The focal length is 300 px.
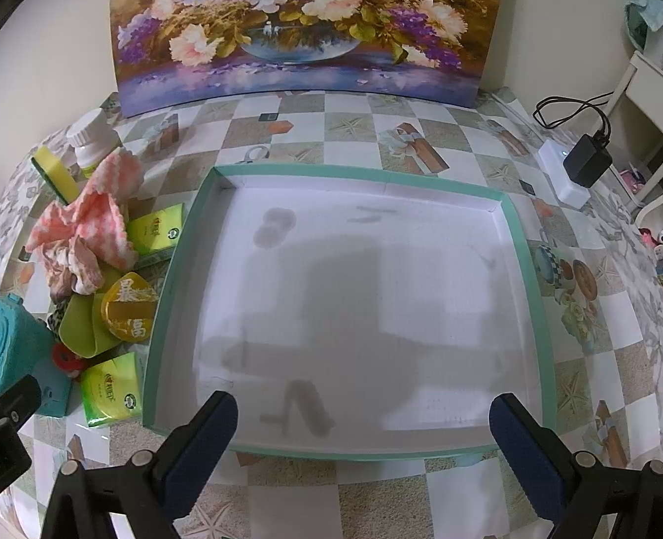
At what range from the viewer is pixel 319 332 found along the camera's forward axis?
8.70 inches

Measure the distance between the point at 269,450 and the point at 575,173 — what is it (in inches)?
18.39

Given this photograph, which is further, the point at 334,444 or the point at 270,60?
the point at 270,60

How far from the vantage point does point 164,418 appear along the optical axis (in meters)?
0.18

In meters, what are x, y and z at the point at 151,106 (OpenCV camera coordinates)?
(-0.309, -0.284, 0.395)

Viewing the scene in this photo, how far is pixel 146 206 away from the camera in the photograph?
28.8cm

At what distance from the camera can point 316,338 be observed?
0.22 meters

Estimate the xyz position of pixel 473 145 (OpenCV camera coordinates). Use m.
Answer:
(0.186, -0.173, 0.354)

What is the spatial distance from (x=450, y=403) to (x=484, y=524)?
10.4 centimetres

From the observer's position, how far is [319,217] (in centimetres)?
27.5

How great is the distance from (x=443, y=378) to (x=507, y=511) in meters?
0.12

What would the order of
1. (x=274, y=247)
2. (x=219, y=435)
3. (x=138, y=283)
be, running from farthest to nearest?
(x=274, y=247)
(x=138, y=283)
(x=219, y=435)

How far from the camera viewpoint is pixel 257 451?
6.24 inches

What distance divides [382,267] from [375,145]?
6.66 inches

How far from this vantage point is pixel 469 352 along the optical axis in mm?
214

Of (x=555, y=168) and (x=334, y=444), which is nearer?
(x=334, y=444)

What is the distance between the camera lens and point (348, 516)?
15.1cm

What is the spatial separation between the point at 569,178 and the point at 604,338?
0.23 meters

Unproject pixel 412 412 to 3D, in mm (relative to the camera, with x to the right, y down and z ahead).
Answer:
(56, 101, 192)

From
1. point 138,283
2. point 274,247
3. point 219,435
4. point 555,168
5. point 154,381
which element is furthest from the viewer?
point 555,168

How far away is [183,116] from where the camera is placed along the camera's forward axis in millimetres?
381

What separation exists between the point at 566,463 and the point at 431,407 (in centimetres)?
15.5

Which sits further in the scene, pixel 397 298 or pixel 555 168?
pixel 555 168
